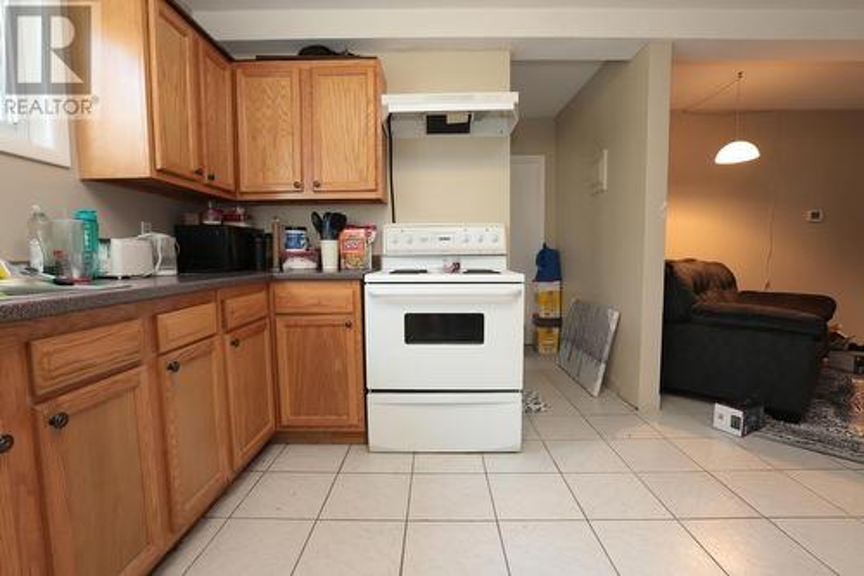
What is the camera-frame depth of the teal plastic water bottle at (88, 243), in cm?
150.7
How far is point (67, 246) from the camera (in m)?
1.45
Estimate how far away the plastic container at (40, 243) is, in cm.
140.8
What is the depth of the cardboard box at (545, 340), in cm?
396.7
